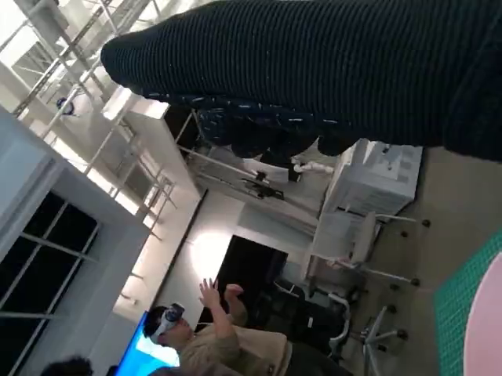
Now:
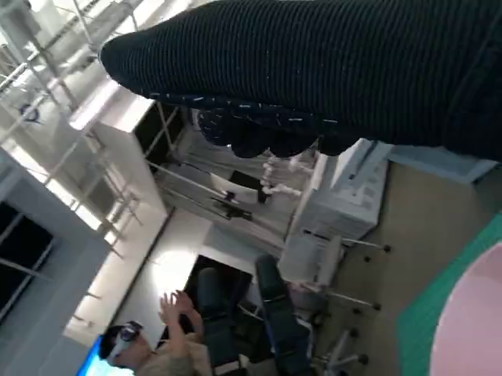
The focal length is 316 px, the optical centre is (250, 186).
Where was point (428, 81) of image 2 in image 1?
on the gripper
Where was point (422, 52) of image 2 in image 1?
on the gripper
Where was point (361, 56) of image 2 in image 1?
on the gripper
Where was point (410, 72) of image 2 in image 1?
on the gripper
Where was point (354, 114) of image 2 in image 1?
on the gripper
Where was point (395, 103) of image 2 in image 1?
on the gripper
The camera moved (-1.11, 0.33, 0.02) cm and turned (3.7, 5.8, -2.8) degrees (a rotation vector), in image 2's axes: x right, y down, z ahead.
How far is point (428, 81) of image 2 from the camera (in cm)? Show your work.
Match in image 1: it moves with the camera, so can't triangulate
Estimated depth ≈ 6.1 cm
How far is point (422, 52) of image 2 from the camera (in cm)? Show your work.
Match in image 1: it moves with the camera, so can't triangulate
Estimated depth ≈ 6.0 cm
